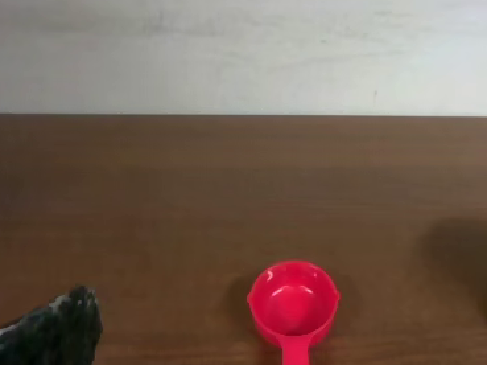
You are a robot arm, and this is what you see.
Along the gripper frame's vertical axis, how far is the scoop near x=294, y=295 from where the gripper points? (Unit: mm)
Shift 146 millimetres down.
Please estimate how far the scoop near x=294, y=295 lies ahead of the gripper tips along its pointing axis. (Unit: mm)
165 millimetres along the approach axis.
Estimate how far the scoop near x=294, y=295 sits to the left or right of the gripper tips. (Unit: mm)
Maybe 9 millimetres left.
